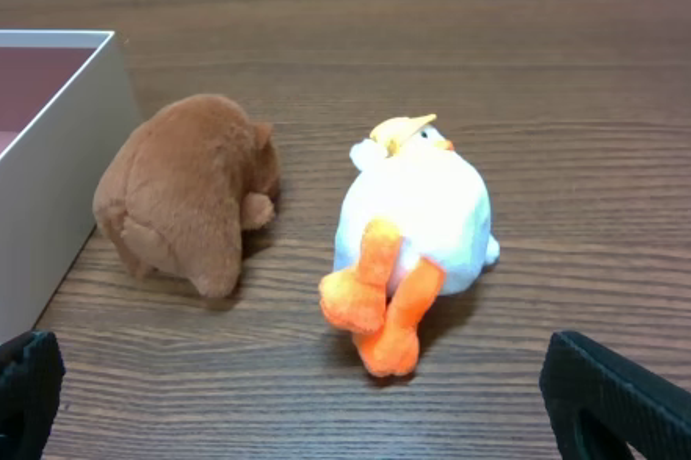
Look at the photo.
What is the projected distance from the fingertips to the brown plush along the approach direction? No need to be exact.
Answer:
16 cm or so.
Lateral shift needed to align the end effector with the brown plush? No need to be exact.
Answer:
5 cm left, approximately.
